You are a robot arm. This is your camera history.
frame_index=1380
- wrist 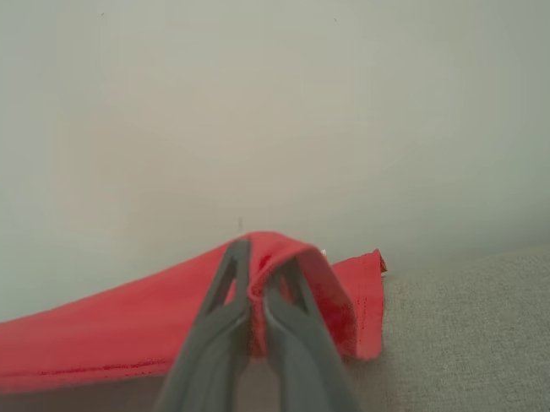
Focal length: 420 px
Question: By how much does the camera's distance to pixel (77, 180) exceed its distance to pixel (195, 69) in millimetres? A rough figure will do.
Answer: roughly 82 mm

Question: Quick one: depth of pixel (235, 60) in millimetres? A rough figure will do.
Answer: roughly 369 mm

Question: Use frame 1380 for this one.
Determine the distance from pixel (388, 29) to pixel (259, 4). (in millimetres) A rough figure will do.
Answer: roughly 105 mm

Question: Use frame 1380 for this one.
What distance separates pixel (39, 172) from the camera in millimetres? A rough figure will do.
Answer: roughly 467 mm

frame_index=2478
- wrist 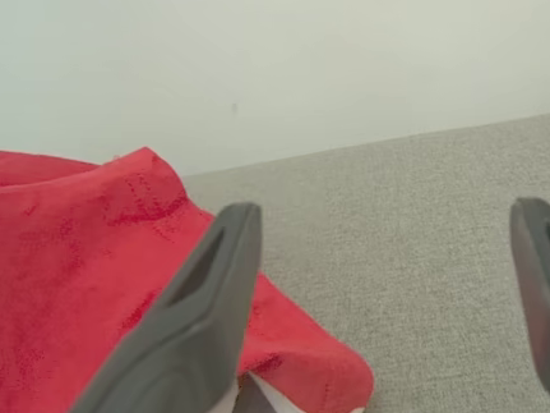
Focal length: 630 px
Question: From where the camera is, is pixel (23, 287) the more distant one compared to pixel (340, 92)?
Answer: no

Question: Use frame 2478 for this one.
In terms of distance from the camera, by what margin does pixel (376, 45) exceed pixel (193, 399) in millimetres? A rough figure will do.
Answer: roughly 488 mm

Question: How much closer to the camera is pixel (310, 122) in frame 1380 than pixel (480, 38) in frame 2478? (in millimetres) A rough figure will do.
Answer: 171 mm

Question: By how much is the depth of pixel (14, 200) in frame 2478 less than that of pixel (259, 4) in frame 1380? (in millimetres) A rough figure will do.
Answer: 108 mm

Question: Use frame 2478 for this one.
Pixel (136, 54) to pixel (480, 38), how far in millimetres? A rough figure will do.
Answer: roughly 318 mm

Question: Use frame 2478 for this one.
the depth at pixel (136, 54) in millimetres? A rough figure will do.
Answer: roughly 614 mm

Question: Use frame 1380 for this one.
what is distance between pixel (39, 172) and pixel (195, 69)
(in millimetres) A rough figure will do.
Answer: roughly 228 mm

